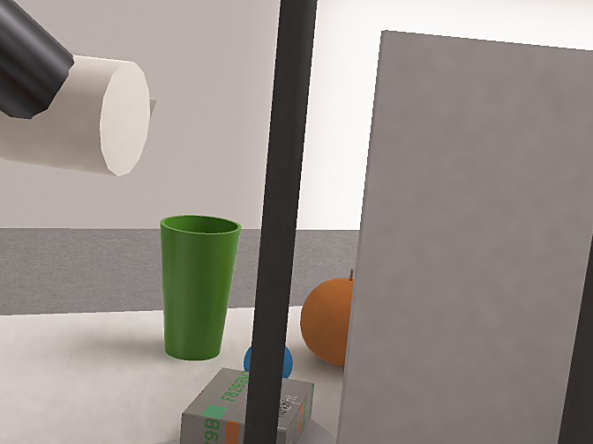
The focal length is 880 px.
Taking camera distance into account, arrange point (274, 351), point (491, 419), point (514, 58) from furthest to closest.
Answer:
point (274, 351) → point (491, 419) → point (514, 58)

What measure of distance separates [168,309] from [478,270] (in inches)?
15.18

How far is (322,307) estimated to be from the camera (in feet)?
2.449

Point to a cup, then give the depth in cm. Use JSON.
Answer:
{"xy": [197, 283], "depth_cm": 73.5}

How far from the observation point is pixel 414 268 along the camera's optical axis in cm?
44.0

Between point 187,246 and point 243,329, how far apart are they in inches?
5.87

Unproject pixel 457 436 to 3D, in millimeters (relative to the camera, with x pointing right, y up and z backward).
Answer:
(82, -109, -444)

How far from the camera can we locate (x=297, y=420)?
24.12 inches

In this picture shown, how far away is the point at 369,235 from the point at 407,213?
0.024m

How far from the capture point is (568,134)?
0.397m

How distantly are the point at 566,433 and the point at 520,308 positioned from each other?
0.150 metres

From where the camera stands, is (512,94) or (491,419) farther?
(491,419)

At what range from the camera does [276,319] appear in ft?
1.662

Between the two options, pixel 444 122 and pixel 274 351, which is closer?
pixel 444 122

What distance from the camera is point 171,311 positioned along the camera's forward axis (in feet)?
2.460

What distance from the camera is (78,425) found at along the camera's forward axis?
0.623 metres

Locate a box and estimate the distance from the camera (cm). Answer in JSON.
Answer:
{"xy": [228, 410], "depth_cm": 60.2}

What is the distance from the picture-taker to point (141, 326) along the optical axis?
0.829 m

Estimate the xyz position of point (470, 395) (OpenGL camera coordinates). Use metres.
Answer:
(0.087, -0.087, -0.438)
